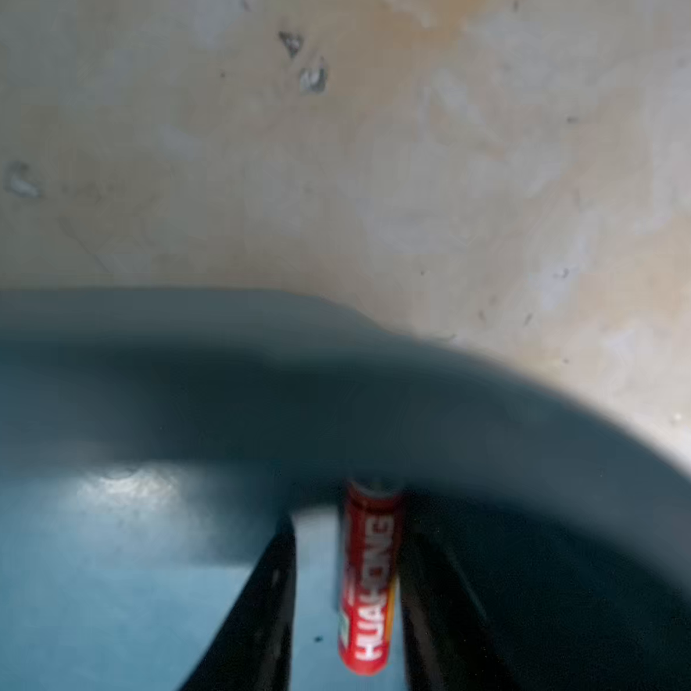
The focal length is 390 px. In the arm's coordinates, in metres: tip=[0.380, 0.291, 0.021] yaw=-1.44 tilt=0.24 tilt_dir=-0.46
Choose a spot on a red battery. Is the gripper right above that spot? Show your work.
Red battery: pixel (368, 579)
Going straight down, the gripper lands at: (348, 563)
Error right in the picture ~ 0.003 m
Error up in the picture ~ 0.003 m
Picture right, in the arm's axes = (cos(yaw), sin(yaw)) = (cos(-1.44), sin(-1.44)) = (0.130, -0.991)
Picture up, in the arm's axes = (-sin(yaw), cos(yaw)) = (0.991, 0.130)
Move = error right * picture right + error up * picture up = 0.003 * (0.130, -0.991) + 0.003 * (0.991, 0.130) = (0.003, -0.003) m
Goal = tip + move = (0.380, 0.291) + (0.003, -0.003) = (0.383, 0.288) m
Length of the move = sqrt(0.003**2 + (-0.003)**2) = 0.004 m
Lined up (within 0.02 m)? 0.004 < 0.02, so yes
